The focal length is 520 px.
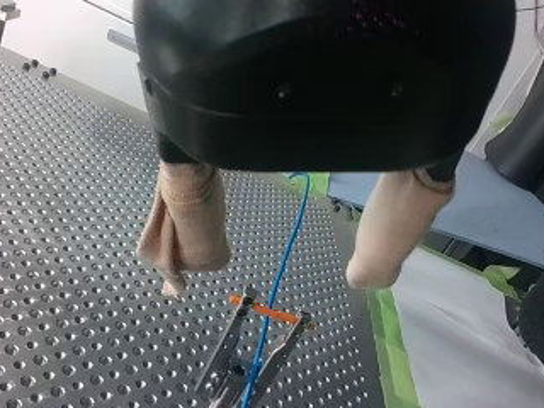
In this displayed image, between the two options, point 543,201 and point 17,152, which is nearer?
point 17,152

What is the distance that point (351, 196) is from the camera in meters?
0.917

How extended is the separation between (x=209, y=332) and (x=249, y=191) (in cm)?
33.8

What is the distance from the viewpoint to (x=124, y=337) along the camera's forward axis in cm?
40.3

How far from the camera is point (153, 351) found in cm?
40.3

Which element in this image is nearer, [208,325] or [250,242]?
[208,325]

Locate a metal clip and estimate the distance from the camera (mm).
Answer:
(226, 361), 240 mm

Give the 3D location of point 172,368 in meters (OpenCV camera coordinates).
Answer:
(-0.077, 0.127, 0.396)

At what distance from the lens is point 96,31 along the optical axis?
3.995 ft

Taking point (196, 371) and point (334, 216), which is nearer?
point (196, 371)

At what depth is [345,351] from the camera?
0.523 meters

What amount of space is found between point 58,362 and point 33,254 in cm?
11.8

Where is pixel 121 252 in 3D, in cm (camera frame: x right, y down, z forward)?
(-14.5, 4.7, 49.4)

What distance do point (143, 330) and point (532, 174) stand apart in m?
1.173

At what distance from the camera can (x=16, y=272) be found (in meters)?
0.408

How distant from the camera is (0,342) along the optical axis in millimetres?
346

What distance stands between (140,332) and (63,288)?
0.072 meters

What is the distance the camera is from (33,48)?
1225 millimetres
